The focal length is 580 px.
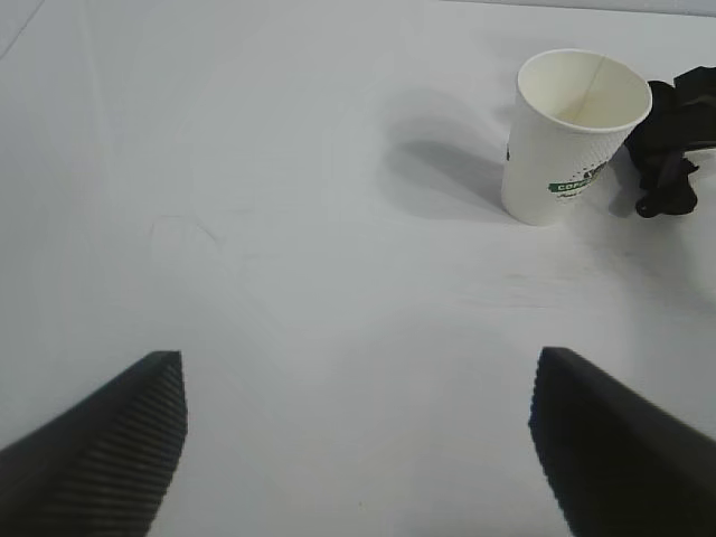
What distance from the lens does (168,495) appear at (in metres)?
0.32

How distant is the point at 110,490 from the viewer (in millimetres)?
90

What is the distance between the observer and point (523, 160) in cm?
40.9

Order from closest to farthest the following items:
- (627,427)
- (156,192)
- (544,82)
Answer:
1. (627,427)
2. (544,82)
3. (156,192)

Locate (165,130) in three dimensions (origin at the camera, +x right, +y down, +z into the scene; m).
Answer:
(-0.173, -0.106, 0.503)

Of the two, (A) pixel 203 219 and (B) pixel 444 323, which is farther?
(A) pixel 203 219

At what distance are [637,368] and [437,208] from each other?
0.18 metres

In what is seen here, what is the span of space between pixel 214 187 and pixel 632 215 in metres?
0.34

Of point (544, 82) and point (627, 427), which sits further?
point (544, 82)

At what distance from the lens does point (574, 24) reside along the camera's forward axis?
2.089 feet

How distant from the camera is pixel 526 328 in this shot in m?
0.40

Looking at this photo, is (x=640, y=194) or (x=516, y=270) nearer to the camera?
(x=516, y=270)

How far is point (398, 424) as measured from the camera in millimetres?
352

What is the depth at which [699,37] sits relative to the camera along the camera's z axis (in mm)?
634

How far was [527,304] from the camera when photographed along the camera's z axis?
40.9cm

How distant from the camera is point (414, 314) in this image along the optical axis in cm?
40.0

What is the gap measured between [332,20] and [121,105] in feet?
0.78

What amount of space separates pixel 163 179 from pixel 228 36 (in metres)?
0.20

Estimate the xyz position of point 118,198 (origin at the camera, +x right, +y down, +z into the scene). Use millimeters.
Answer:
(-193, -43, 455)

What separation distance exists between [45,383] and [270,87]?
0.32 metres

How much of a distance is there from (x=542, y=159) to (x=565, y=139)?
27mm

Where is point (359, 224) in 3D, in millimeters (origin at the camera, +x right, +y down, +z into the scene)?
(-4, -22, 450)

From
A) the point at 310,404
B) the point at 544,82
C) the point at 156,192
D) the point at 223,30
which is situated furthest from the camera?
the point at 223,30
